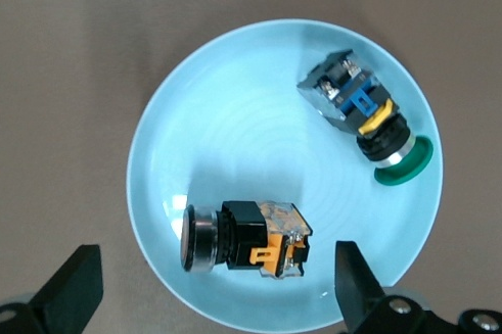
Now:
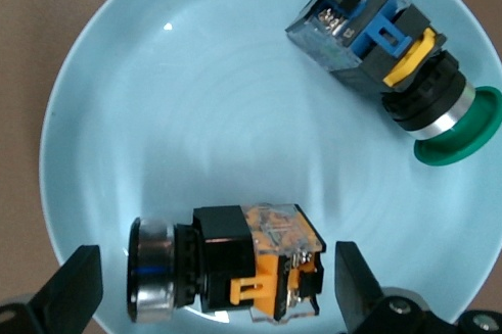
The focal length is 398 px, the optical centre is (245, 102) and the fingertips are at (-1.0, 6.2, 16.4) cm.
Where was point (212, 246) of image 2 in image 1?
[241, 227]
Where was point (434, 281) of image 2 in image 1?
[379, 261]
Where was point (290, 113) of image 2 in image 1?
[294, 142]
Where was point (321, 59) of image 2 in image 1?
[319, 108]
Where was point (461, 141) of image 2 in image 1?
[404, 170]
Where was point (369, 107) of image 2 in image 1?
[347, 142]
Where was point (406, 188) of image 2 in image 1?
[367, 198]
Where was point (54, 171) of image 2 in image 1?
[137, 170]
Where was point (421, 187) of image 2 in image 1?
[377, 198]
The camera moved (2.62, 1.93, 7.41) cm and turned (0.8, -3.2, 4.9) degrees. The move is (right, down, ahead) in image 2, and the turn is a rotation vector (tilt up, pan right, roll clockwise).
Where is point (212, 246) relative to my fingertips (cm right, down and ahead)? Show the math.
In image 1: (241, 227)
Lens distortion: small
With the camera's turn undone = (241, 227) rotated by (-0.8, 3.2, -4.9) degrees = (274, 232)
Shift in x = 274 − 212 = 62 px
Pixels from centre = 274 − 245 = 29 px
Depth = (focal length × move right − pixels from centre × move ahead) / shift = (398 × 2.62 − 29 × 7.41) / 62 = (1042.76 − 214.89) / 62 = 827.87 / 62 = 13.4 cm
Right of the camera = (x − centre x) × depth / focal length = (212 − 245) × 13.4 / 398 = -1.1 cm
Down from the camera = (y − centre y) × depth / focal length = (246 − 102) × 13.4 / 398 = 4.8 cm
From the fingertips = (right, down, depth) − fingertips = (-1.1, 4.8, 13.4) − (-1.0, 6.2, 16.4) = (-0.1, -1.4, -3.0) cm
Between the fingers? maybe
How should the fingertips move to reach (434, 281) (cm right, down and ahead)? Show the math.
In image 1: (379, 261)
Lens distortion: small
With the camera's turn undone = (379, 261) rotated by (-0.8, 3.2, -4.9) degrees = (419, 258)
Shift in y = 258 − 281 = -23 px
Pixels from centre = 258 − 102 = 156 px
Depth = (focal length × move down − pixels from centre × move ahead) / shift = (398 × 1.93 − 156 × 7.41) / (-23) = (768.14 − 1155.96) / (-23) = -387.82 / (-23) = 16.9 cm
Right of the camera ≈ 8.2 cm
Down from the camera ≈ 7.8 cm
From the fingertips = (right, down, depth) − fingertips = (8.2, 7.8, 16.9) − (-1.0, 6.2, 16.4) = (9.2, 1.6, 0.5) cm
Between the fingers? no
